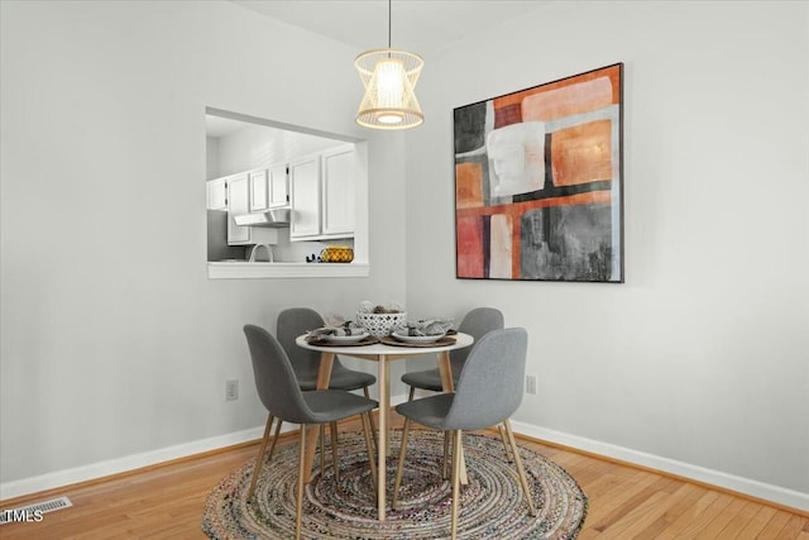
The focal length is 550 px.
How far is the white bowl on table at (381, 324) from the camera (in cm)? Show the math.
Endpoints: (357, 322), (406, 321)
Actual size ≈ 22.7 cm
Apparent size = sqrt((406 - 357)^2 + (322 - 321)^2) = 49 px
Depth = focal length * actual size / apparent size = 550 * 22.7 / 49 = 254.8 cm
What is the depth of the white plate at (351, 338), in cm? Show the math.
Endpoints: (327, 338), (368, 337)
Actual size ≈ 17.6 cm
Apparent size = sqrt((368 - 327)^2 + (338 - 337)^2) = 41 px
Depth = focal length * actual size / apparent size = 550 * 17.6 / 41 = 236.1 cm
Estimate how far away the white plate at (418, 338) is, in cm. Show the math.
Endpoints: (390, 335), (443, 338)
Actual size ≈ 22.6 cm
Apparent size = sqrt((443 - 390)^2 + (338 - 335)^2) = 53 px
Depth = focal length * actual size / apparent size = 550 * 22.6 / 53 = 234.5 cm
